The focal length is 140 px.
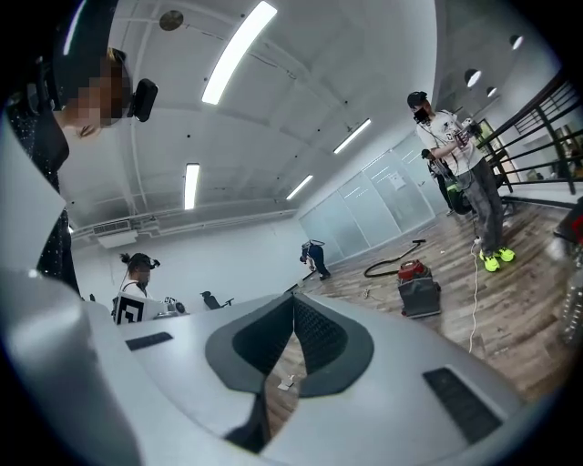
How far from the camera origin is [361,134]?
3.740m

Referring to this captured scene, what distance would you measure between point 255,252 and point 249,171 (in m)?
2.652

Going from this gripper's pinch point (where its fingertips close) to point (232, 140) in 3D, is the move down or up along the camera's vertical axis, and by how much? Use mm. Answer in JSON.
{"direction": "up", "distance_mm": 2127}

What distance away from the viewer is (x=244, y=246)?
4446 millimetres

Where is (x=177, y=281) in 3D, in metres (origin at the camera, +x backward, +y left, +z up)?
(-2.842, 3.019, -1.352)

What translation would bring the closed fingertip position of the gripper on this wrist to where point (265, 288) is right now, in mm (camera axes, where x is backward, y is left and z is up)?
(-4124, 880, -1839)

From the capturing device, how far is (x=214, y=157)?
286.8 centimetres

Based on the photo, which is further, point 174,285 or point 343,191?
point 343,191

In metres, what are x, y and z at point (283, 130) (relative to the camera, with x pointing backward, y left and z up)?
(-3.108, 0.234, 2.584)

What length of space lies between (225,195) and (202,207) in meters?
1.436

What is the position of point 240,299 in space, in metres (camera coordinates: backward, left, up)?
(-3.615, 1.538, -2.042)

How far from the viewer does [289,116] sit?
2745 mm

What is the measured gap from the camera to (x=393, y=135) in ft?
10.296

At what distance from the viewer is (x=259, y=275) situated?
4295 millimetres

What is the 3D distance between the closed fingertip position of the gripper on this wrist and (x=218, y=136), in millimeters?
3488

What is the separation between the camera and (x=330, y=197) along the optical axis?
16.705ft

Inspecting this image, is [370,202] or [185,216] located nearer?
[185,216]

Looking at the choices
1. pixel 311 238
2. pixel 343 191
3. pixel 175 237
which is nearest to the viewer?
pixel 175 237

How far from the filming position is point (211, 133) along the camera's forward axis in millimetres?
2255

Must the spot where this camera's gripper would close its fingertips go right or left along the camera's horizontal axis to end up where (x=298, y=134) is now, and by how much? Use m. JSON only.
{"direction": "right", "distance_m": 0.162}

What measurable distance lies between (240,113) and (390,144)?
4216 mm

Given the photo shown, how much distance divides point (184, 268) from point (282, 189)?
4.460m

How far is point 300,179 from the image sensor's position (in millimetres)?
5348

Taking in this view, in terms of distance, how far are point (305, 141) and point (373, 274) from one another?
4.050 metres

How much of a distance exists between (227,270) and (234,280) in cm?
36.8

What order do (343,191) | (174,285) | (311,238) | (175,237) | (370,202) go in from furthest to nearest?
(311,238) > (343,191) > (370,202) > (175,237) > (174,285)

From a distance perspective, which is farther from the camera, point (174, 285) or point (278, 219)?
point (278, 219)
